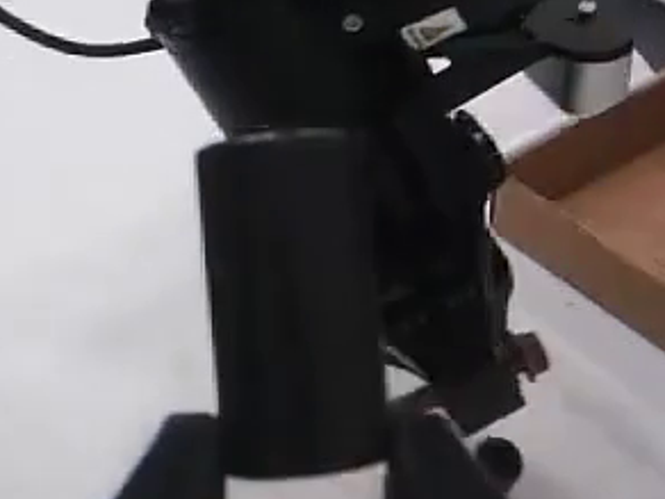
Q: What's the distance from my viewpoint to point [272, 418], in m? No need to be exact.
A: 0.11 m.
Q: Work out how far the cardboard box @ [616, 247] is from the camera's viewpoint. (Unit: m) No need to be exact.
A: 0.50 m.
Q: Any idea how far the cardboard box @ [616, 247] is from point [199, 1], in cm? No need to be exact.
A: 27 cm.
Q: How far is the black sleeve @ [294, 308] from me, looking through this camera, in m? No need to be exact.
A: 0.11 m.
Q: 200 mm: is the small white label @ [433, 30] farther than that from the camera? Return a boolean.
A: True
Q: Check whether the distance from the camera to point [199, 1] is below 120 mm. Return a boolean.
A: False
